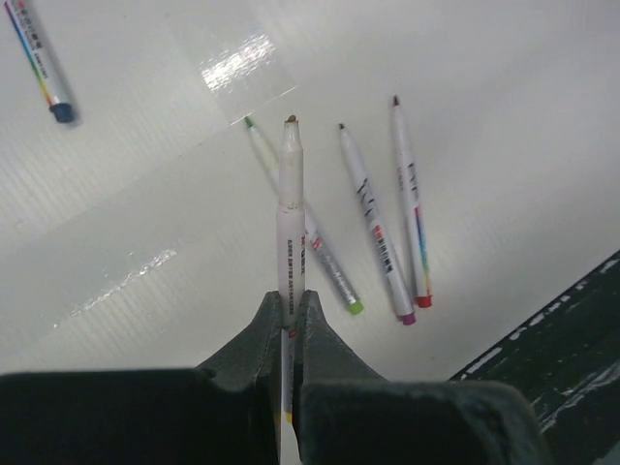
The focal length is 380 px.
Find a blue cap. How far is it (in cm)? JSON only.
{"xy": [63, 110], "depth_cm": 20.2}
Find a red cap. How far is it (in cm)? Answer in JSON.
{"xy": [424, 300], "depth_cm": 23.7}
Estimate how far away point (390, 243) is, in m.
0.235
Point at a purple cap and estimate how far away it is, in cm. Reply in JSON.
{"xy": [408, 320], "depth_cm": 23.5}
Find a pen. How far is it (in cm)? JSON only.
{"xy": [384, 247], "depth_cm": 23.3}
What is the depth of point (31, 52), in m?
0.200
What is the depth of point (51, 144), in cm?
20.8
